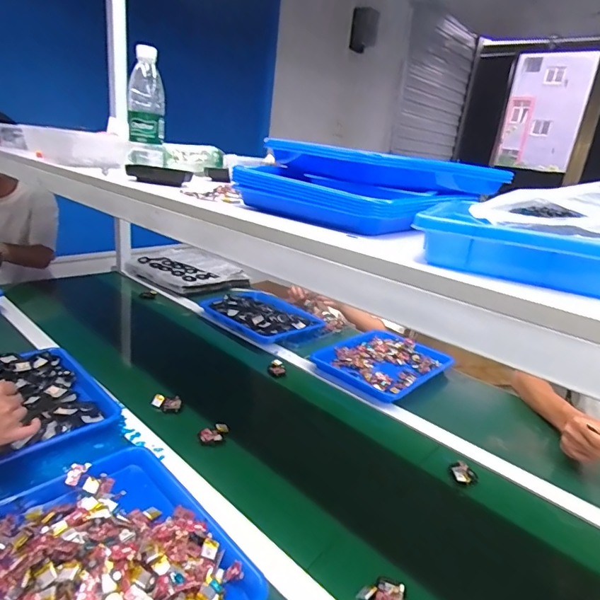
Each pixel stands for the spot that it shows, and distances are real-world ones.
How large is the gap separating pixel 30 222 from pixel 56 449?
1072mm

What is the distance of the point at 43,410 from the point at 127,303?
0.83 metres

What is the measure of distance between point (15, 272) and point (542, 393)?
152.9cm

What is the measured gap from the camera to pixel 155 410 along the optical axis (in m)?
0.81

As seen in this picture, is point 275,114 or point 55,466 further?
point 275,114

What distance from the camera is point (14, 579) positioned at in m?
0.47

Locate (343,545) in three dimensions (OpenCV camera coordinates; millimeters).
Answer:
(56, 319, 562)

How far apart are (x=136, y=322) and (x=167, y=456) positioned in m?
0.83

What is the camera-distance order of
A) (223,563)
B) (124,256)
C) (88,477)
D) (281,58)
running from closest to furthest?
(223,563)
(88,477)
(124,256)
(281,58)

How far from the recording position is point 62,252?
1858 mm

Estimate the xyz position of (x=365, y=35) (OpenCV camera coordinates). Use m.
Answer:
(0.373, -1.507, 2.469)

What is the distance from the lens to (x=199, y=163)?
0.94 metres

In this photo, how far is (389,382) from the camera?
0.95 metres

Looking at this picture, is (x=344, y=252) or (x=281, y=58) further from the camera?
(x=281, y=58)

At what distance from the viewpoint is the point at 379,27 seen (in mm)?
2456

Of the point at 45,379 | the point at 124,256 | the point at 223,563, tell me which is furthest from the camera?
the point at 124,256

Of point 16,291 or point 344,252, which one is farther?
point 16,291

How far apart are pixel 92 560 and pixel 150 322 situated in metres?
1.00

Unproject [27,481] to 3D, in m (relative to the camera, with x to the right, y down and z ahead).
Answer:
(-0.392, 0.261, 0.624)

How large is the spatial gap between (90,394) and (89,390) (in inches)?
0.56

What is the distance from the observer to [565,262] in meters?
0.34

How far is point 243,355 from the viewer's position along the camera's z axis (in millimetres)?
1138

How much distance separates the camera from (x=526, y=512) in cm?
75.7
